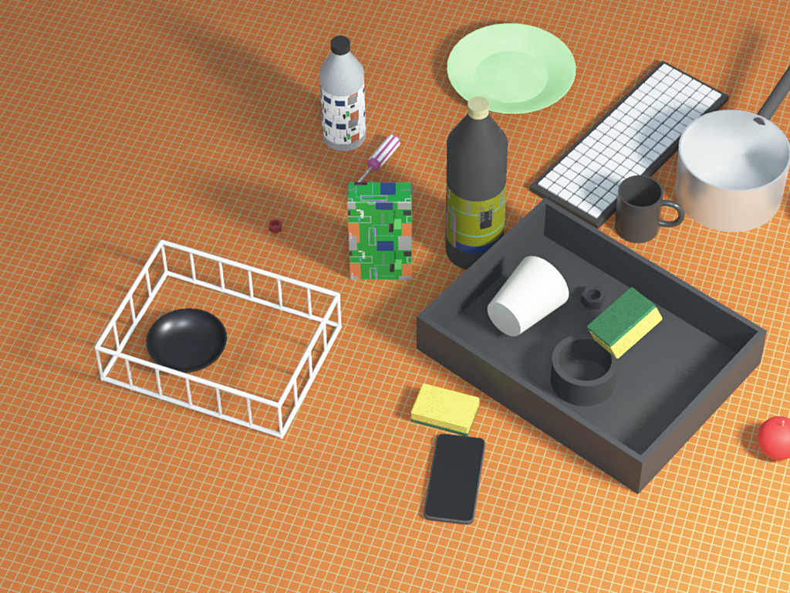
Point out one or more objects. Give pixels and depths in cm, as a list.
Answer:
- screwdriver (382, 154): 335.4 cm
- plate (511, 67): 349.8 cm

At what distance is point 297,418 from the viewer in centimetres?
305.4

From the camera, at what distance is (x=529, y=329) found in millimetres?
3149

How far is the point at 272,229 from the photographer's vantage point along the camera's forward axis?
3.273 m

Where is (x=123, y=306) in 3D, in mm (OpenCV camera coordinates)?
(-391, 15, 3091)

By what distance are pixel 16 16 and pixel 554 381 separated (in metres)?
1.173

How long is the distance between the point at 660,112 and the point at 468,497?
800 mm

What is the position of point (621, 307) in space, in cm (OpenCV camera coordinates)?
(32.2, 1.6, 304.5)

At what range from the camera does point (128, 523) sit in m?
2.943

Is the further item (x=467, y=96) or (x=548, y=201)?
(x=467, y=96)

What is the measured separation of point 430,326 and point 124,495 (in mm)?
494

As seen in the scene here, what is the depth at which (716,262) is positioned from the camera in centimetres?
323.2

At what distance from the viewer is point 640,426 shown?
303.4 cm

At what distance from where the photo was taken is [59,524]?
2.942 metres

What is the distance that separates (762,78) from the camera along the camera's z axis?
11.421 ft

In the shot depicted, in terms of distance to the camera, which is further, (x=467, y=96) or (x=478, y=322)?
(x=467, y=96)

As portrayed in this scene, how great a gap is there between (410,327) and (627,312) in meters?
0.332
